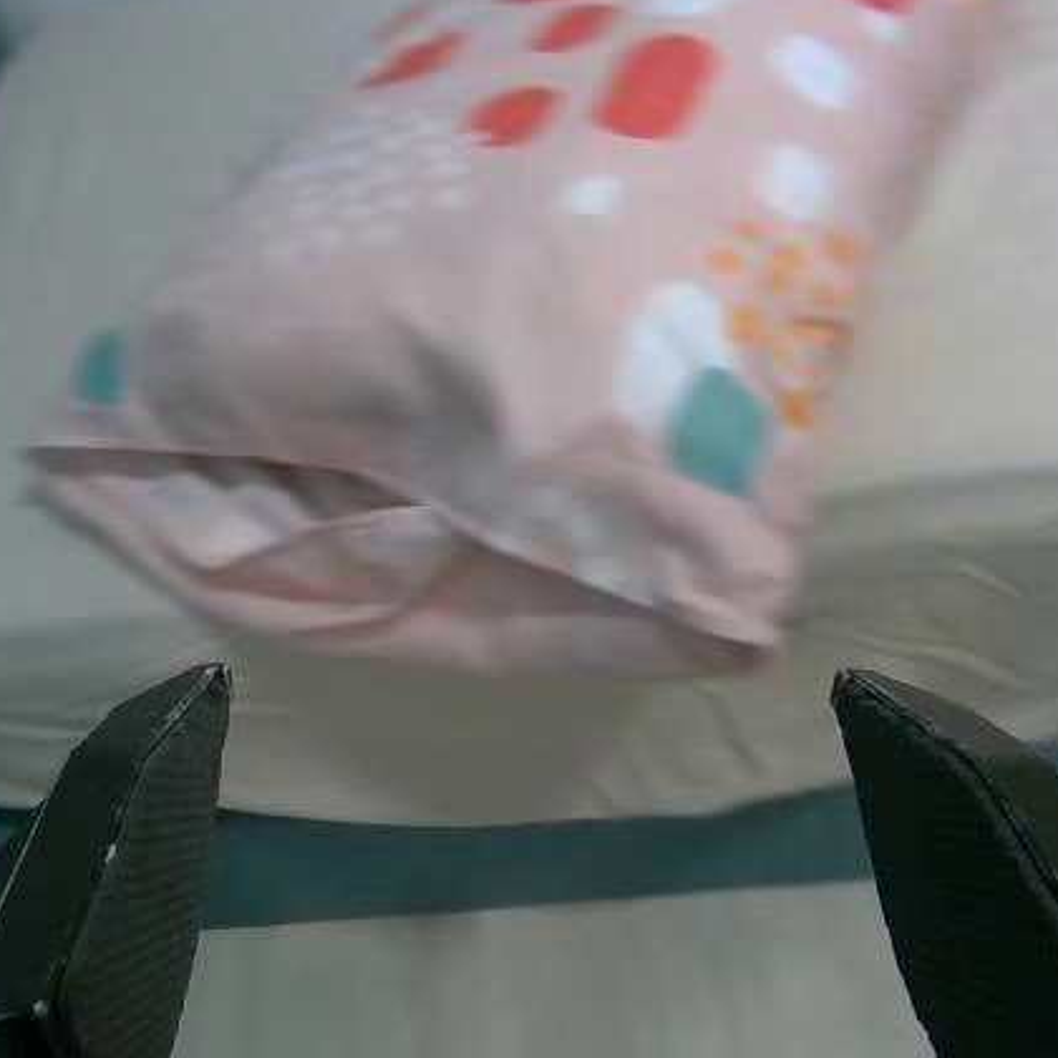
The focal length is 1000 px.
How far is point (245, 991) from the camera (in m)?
0.830
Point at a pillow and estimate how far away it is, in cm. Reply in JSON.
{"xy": [469, 394], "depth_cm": 43.5}
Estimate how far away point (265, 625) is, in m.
0.509
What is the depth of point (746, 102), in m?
0.475
